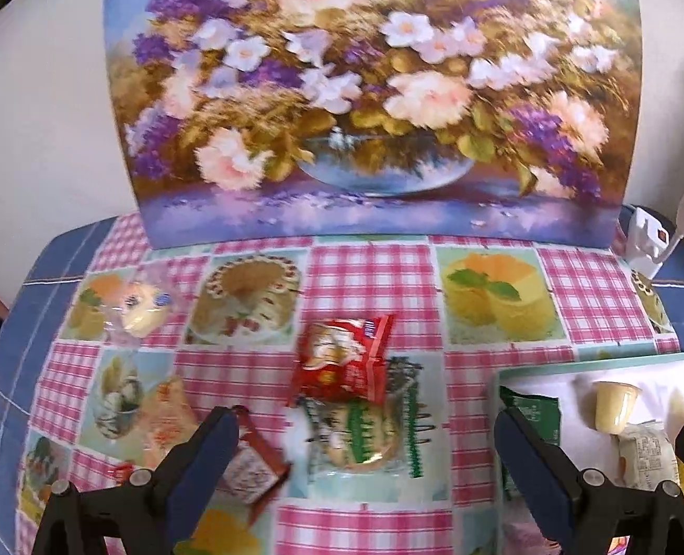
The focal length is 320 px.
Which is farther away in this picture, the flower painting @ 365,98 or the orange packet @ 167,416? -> The flower painting is further.
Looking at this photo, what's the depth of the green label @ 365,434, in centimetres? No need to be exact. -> Roughly 19 cm from the viewpoint.
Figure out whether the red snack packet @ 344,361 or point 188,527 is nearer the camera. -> Should be point 188,527.
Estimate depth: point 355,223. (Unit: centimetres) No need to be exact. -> Looks like 34 cm.
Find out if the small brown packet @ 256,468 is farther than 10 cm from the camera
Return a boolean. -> true
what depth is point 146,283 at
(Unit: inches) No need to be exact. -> Its depth is about 11 in.
